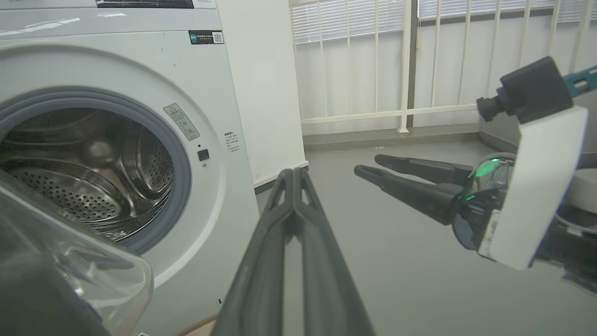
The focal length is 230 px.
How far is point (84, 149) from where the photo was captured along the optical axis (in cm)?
65.2

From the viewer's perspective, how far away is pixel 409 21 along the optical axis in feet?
5.344

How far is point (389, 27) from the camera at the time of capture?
170.1 centimetres

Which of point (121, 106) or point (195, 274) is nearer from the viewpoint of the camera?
point (121, 106)

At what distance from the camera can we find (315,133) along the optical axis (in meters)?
2.108

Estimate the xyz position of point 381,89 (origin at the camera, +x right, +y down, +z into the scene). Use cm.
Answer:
(70.9, -60.0, 190.5)

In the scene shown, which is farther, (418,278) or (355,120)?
(355,120)

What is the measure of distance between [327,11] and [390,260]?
1726 mm

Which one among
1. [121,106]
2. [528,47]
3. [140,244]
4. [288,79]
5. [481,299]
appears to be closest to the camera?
[121,106]

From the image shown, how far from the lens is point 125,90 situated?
39.8 centimetres

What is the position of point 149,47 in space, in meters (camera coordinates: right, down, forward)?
(-0.259, -0.201, 0.392)

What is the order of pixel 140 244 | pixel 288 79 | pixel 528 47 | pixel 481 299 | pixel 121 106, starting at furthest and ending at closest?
1. pixel 528 47
2. pixel 288 79
3. pixel 481 299
4. pixel 140 244
5. pixel 121 106

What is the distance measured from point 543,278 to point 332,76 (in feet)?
5.642

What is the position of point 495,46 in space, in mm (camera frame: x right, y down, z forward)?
(1530, -883, 1677)

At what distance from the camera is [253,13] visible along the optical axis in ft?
3.500

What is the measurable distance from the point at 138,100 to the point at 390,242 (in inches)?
34.70

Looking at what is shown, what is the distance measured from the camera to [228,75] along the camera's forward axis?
1.584ft

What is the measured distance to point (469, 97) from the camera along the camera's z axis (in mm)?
1830

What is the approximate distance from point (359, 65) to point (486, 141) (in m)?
1.103

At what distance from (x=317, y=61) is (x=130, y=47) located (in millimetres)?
1688

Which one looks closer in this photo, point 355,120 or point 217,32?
point 217,32

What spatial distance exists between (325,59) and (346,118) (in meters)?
0.519

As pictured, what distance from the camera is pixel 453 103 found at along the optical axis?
186.1cm
